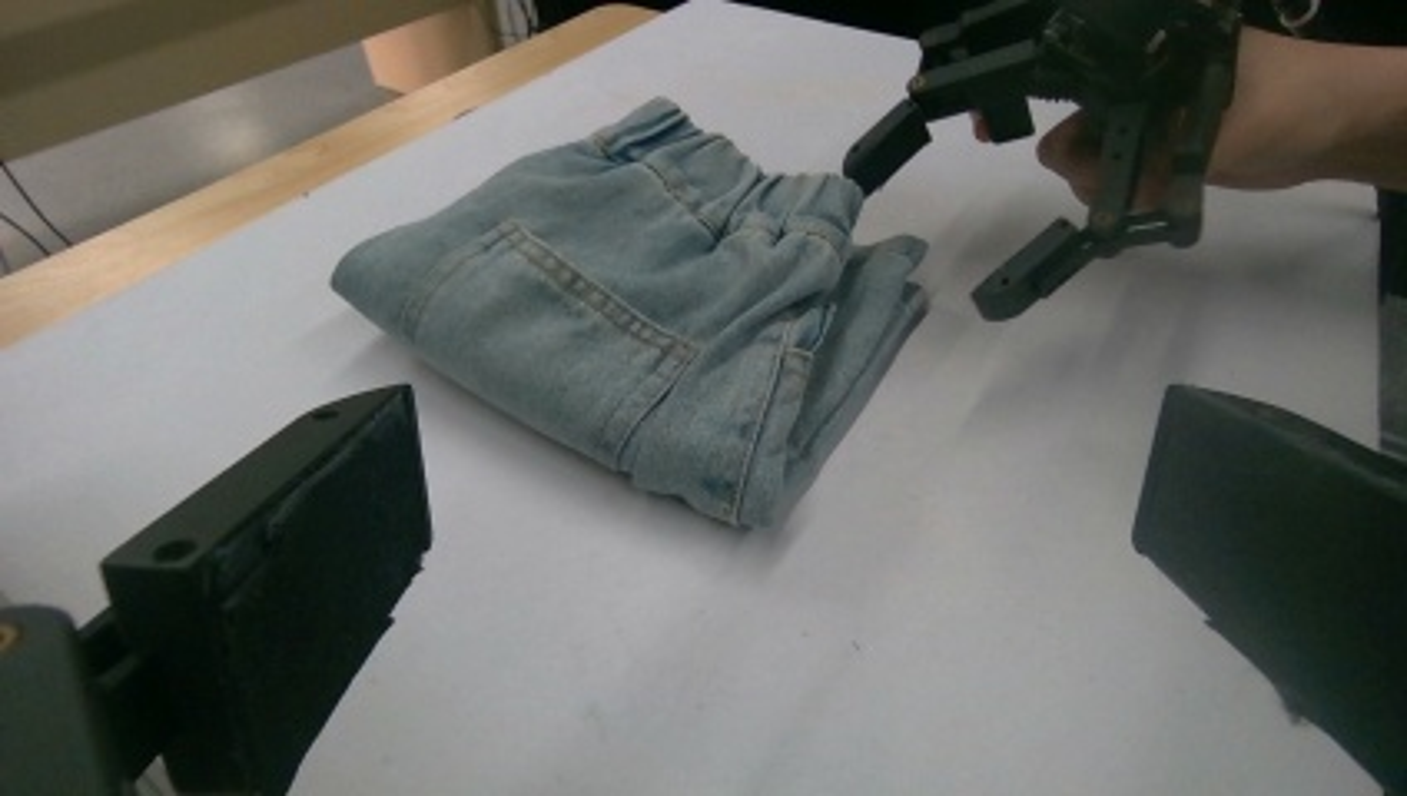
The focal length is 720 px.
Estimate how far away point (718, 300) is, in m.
0.265
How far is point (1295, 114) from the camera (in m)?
0.261
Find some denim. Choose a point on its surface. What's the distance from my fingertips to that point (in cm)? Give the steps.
Where the fingertips would meet: pixel (768, 411), depth ≈ 11.2 cm
Denim: pixel (642, 293), depth ≈ 26.0 cm
Forward = object depth − fingertip depth = 26.0 − 11.2 = 14.8 cm
Right of the fingertips ≈ -3.2 cm
Down from the fingertips ≈ -4.0 cm
Straight-line distance = √(forward² + right² + down²) = √(14.8² + (-3.2)² + (-4.0)²) = 15.7 cm
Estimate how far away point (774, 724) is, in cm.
19.9
